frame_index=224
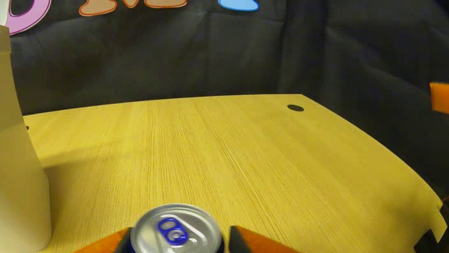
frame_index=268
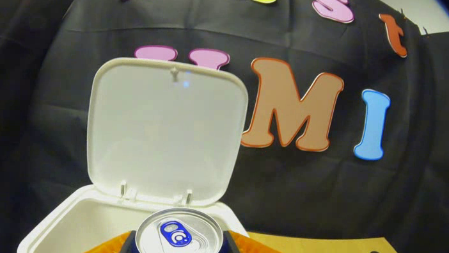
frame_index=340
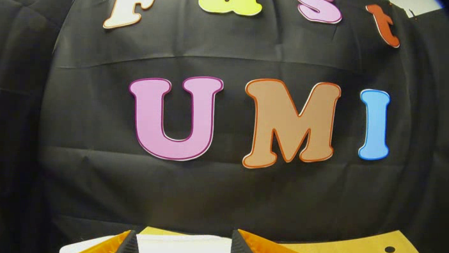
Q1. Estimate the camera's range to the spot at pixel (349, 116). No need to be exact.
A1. About 59 cm

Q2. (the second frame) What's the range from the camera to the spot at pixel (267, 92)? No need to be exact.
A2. About 59 cm

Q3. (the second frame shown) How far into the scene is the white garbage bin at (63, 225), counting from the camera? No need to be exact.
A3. About 14 cm

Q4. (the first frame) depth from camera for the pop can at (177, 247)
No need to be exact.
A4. About 10 cm

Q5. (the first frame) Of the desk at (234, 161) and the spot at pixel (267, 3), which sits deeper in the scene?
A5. The spot at pixel (267, 3)

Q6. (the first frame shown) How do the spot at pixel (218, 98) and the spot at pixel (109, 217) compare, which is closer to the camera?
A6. The spot at pixel (109, 217)

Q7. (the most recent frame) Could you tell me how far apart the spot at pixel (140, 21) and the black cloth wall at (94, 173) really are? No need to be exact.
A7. About 68 cm

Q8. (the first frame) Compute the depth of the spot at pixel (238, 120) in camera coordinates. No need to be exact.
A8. About 50 cm

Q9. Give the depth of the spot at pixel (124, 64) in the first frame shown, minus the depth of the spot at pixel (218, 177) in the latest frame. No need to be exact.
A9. -9 cm

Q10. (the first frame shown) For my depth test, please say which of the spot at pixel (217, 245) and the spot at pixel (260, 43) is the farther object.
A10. The spot at pixel (260, 43)

